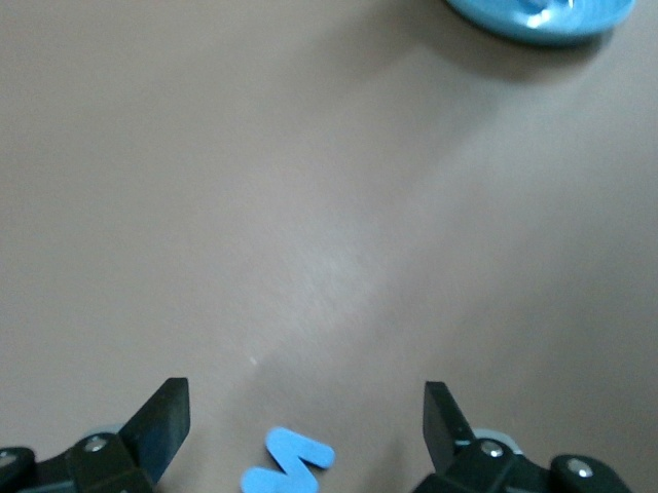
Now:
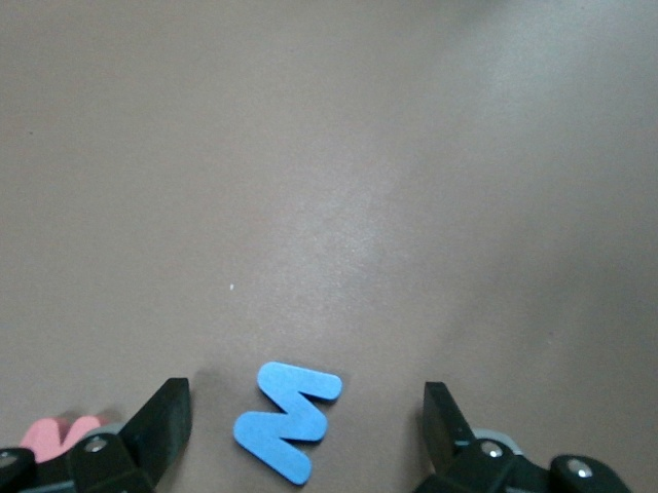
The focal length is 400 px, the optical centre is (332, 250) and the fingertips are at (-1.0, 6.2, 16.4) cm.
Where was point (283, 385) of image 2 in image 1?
[286, 448]
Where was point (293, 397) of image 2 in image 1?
[293, 461]
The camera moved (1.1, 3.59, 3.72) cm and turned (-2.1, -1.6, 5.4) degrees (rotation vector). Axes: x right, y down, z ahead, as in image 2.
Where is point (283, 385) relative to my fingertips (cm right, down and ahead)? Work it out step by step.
Match in image 1: (286, 448)
Lens distortion: small
Without the rotation = (286, 448) rotated by (2.1, 1.6, -5.4) degrees = (316, 433)
Shift in y = 433 − 385 = 48 px
Pixels from centre = 433 − 250 = 183 px
Depth = (focal length × move down − pixels from centre × move ahead) ÷ shift = (400 × 3.59 − 183 × 3.72) ÷ 48 = (1436 − 680.76) ÷ 48 = 755.24 ÷ 48 = 15.7 cm
Right of the camera = (x − centre x) × depth ÷ focal length = (283 − 332) × 15.7 ÷ 400 = -1.9 cm
Down from the camera = (y − centre y) × depth ÷ focal length = (385 − 250) × 15.7 ÷ 400 = 5.3 cm
Offset = (right, down, depth) − fingertips = (-1.9, 5.3, 15.7) − (-1.0, 6.2, 16.4) = (-0.9, -0.9, -0.7) cm
Between the fingers? yes
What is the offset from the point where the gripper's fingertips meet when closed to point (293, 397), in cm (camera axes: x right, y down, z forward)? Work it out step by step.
Match in image 1: (293, 461)
Lens distortion: small
Without the rotation = (293, 461) rotated by (2.1, 1.6, -5.4) degrees = (324, 444)
Shift in y = 444 − 397 = 47 px
Pixels from centre = 444 − 250 = 194 px
Depth = (focal length × move down − pixels from centre × move ahead) ÷ shift = (400 × 3.59 − 194 × 3.72) ÷ 47 = (1436 − 721.68) ÷ 47 = 714.32 ÷ 47 = 15.2 cm
Right of the camera = (x − centre x) × depth ÷ focal length = (293 − 332) × 15.2 ÷ 400 = -1.5 cm
Down from the camera = (y − centre y) × depth ÷ focal length = (397 − 250) × 15.2 ÷ 400 = 5.6 cm
Offset = (right, down, depth) − fingertips = (-1.5, 5.6, 15.2) − (-1.0, 6.2, 16.4) = (-0.5, -0.6, -1.2) cm
Between the fingers? yes
